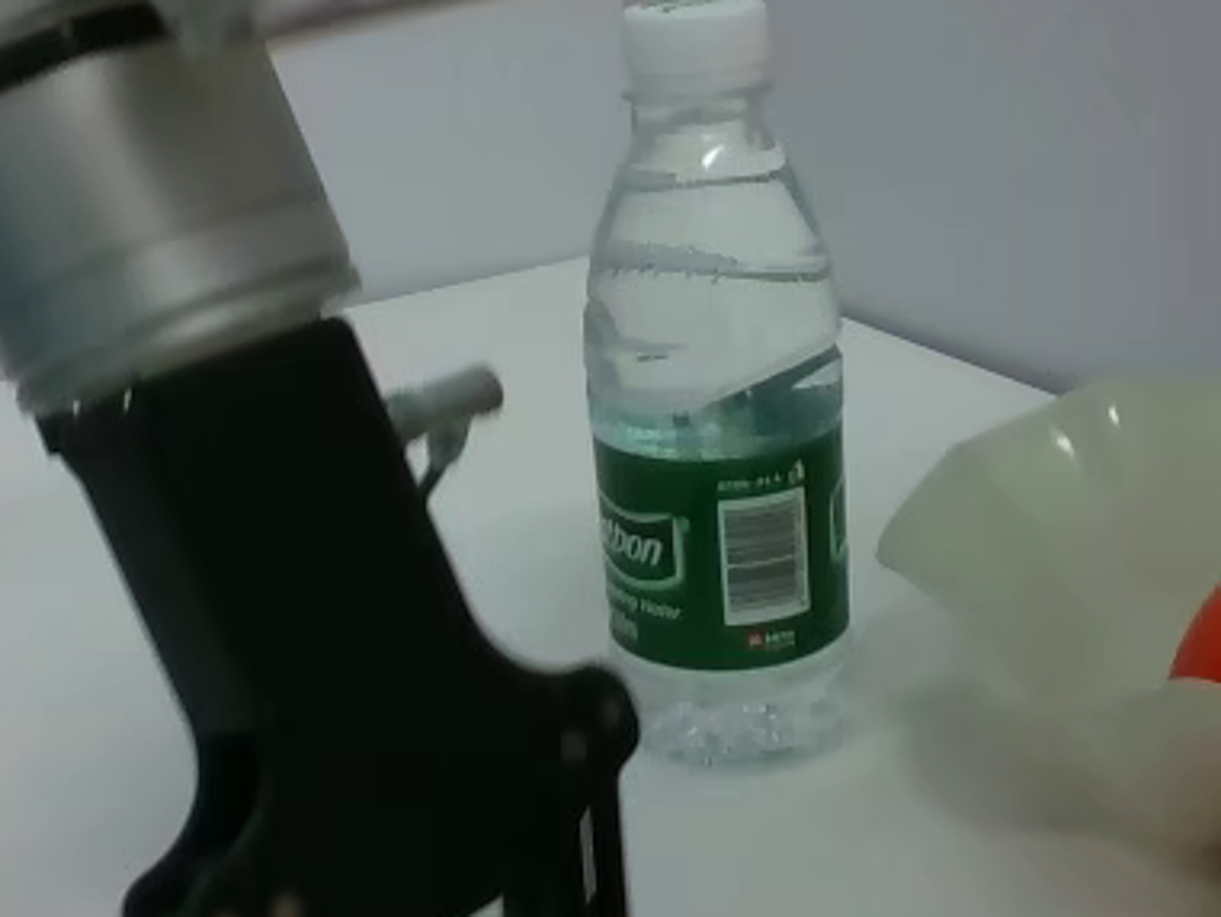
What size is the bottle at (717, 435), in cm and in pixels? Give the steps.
True size ≈ 17.7 cm
Edge pixels: (692, 0), (737, 765)
Size in the image = √((737 − 692)² + (765 − 0)²) = 766 px
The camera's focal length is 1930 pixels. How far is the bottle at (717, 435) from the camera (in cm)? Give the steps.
Depth = focal length × true size ÷ size in the image = 1930 × 17.7 ÷ 766 = 44.6 cm
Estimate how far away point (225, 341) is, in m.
0.266
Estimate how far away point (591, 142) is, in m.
0.923
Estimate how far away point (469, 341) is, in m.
0.824
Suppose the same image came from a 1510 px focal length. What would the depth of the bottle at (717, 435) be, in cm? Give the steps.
Depth = focal length × true size ÷ size in the image = 1510 × 17.7 ÷ 766 = 34.9 cm
